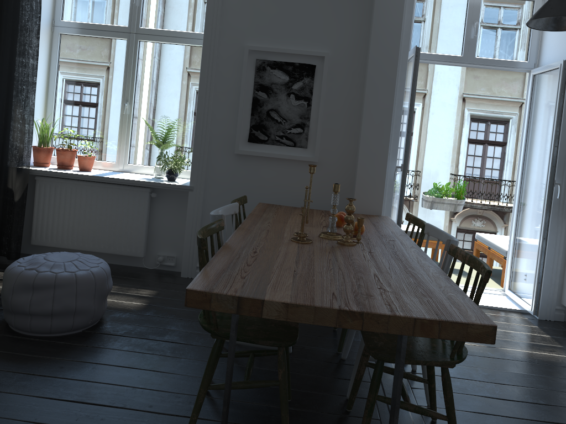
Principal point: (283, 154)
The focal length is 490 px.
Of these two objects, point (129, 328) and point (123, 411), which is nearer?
point (123, 411)

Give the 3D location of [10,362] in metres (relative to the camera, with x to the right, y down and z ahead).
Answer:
(-1.35, 1.04, 2.41)

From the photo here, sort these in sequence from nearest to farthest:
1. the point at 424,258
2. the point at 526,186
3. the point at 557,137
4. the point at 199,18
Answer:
the point at 424,258 → the point at 557,137 → the point at 199,18 → the point at 526,186

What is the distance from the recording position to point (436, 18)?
86.5ft

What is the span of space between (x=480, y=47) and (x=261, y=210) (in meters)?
24.6

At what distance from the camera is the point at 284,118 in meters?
3.99

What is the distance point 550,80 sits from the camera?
14.2 metres

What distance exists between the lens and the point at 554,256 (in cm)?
387

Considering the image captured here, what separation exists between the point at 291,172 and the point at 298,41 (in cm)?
108

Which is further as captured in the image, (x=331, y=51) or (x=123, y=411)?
(x=331, y=51)

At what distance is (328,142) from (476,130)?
9.34m

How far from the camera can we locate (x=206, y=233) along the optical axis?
2.19 m

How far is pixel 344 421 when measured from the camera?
219 cm

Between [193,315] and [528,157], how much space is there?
13745 millimetres

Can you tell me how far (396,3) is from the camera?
3.72 m

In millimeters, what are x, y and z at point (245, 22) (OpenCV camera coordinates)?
(-306, -1081, 3990)

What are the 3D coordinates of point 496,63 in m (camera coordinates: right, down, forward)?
(1.90, -0.81, 4.34)

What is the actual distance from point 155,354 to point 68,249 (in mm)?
2006

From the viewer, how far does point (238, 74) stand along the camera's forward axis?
13.2 ft

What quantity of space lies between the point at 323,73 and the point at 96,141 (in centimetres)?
226

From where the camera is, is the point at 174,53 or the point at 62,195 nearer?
the point at 62,195

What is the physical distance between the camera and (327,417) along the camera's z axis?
7.27 ft

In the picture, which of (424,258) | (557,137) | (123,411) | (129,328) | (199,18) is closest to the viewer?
(123,411)
